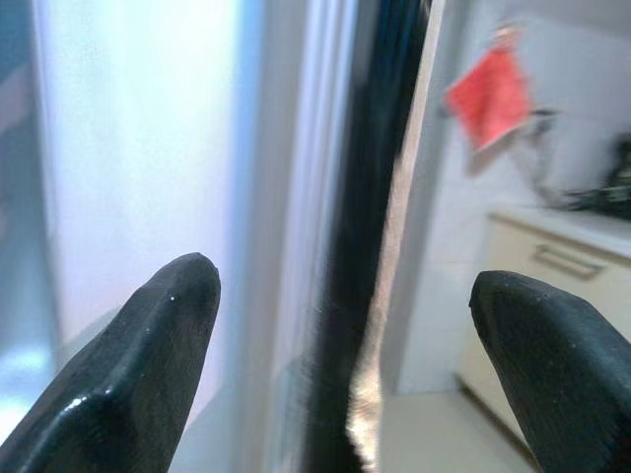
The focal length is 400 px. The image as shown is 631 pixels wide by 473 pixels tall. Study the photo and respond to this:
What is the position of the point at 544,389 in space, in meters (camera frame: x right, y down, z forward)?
(0.041, 0.028, 0.072)

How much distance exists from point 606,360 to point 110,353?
0.075m

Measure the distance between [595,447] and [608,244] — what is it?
3.181 feet

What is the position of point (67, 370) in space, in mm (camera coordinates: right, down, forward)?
(-39, 21, 62)

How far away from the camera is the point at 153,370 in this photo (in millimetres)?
64

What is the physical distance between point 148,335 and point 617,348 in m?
0.074

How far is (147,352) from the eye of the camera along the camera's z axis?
6.3 cm

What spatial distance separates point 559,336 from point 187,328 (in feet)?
0.220

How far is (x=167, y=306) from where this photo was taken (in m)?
0.071

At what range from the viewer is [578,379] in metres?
0.064

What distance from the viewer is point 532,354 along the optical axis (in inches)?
3.00

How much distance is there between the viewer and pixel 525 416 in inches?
3.12

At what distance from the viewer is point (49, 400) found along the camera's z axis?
58mm

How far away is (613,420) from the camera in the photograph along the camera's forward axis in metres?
0.058

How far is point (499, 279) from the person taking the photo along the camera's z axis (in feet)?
0.304

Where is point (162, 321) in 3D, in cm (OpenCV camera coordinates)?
(-2.6, 1.4, 6.8)

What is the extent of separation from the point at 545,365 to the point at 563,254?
0.988 metres

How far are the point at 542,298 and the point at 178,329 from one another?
6.8cm
